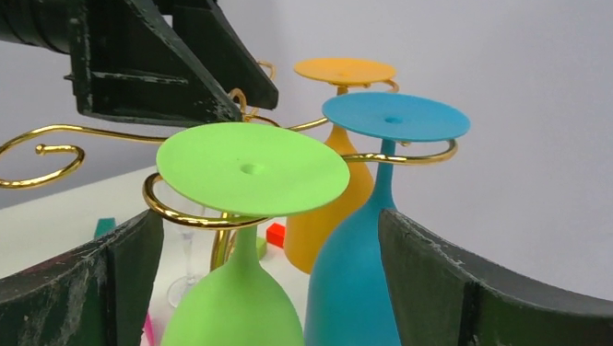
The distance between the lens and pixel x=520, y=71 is 47.6 centimeters.
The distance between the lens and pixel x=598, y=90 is 42.9 centimeters.
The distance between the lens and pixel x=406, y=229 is 12.3 centimeters.
